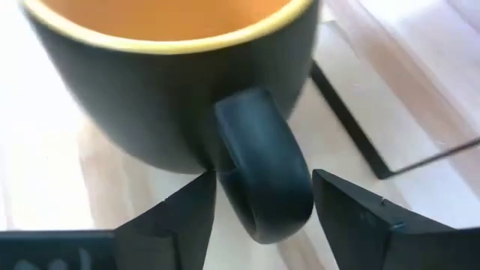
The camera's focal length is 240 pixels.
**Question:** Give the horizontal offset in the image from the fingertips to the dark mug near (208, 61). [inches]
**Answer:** Left: 0.7 in

